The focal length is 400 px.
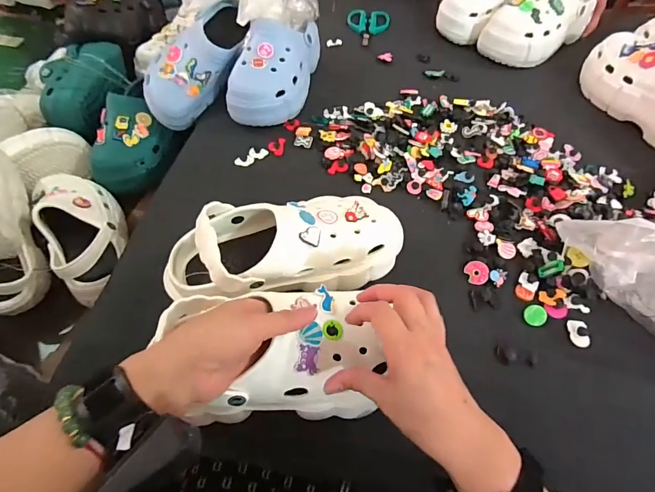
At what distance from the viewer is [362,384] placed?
1.073 ft

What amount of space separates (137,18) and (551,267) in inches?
37.73

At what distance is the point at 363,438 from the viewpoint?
600 mm

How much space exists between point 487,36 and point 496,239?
1.462 ft

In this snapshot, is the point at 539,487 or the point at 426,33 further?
the point at 426,33

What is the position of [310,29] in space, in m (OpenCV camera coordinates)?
(-0.029, -0.380, 0.696)

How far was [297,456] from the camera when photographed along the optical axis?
572 mm

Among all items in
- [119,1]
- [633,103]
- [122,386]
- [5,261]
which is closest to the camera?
[122,386]

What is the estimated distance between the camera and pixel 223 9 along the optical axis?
0.702 metres

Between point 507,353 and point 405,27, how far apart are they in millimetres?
689

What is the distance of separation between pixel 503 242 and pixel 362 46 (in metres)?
0.514

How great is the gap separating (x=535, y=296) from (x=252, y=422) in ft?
1.356

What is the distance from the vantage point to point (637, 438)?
44.4cm

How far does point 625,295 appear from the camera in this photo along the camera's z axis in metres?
0.449

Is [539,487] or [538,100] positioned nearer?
[539,487]

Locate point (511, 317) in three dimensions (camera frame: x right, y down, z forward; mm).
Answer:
(216, 84, 465)

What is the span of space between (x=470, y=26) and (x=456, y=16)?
0.035m

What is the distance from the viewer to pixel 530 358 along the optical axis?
446 millimetres

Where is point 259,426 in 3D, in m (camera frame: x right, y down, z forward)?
(-0.097, 0.257, 0.567)

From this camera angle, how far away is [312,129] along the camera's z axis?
0.645 meters

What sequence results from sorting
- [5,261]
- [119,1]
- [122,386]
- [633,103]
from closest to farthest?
[122,386], [5,261], [633,103], [119,1]

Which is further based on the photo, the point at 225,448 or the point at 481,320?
the point at 225,448

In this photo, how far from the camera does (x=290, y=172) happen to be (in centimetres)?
60.1
